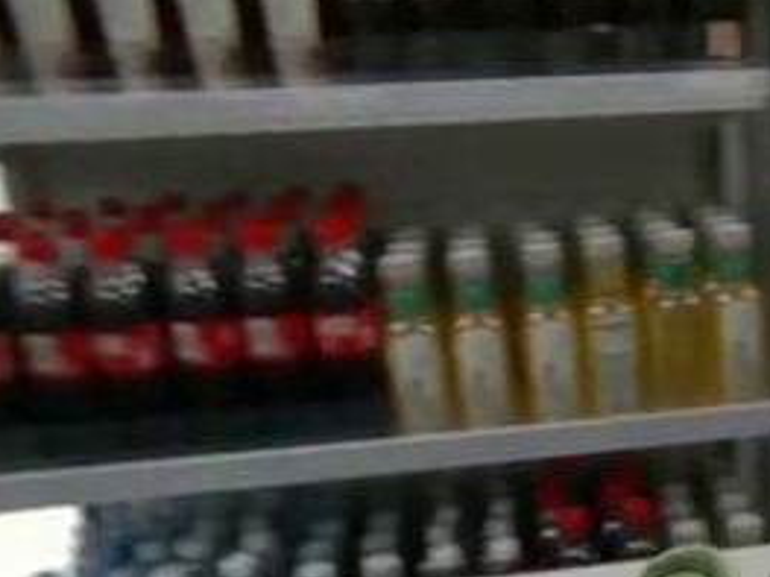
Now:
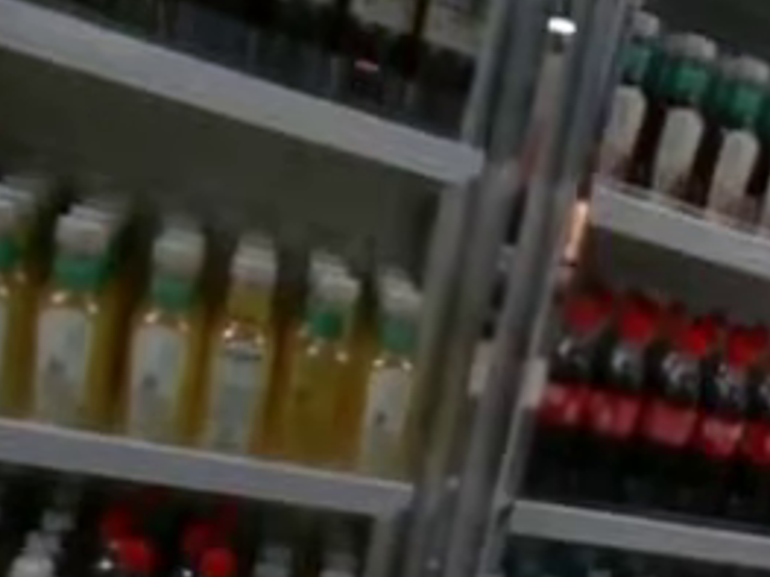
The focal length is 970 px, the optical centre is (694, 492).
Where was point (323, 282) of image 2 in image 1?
[659, 239]
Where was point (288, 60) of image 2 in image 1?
[581, 49]
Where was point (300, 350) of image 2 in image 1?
[654, 306]
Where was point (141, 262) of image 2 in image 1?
[515, 270]
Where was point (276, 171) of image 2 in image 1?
[580, 153]
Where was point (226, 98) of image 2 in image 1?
[545, 104]
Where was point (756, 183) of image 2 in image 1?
out of view
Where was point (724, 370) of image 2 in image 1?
out of view
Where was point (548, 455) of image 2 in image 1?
out of view
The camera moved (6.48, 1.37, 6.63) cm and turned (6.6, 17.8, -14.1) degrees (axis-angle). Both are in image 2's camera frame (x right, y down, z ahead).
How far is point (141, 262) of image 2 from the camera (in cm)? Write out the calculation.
In image 1: (515, 270)
Lens distortion: small
With the camera's turn undone = (515, 270) rotated by (-6.6, -17.8, 14.1) degrees = (238, 289)
Disparity in x = 238 - 141 = 97 px
Pixels from centre = 238 - 694 = -456 px
Depth = (focal length * move right - pixels from centre * move ahead) / disparity = (970 * 6.48 - (-456) * 6.63) / 97 = (6285.6 - (-3023.28)) / 97 = 9308.88 / 97 = 96.0 cm
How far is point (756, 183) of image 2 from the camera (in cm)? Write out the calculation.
In image 1: out of view, so can't triangulate
Depth by eye: about 117.2 cm
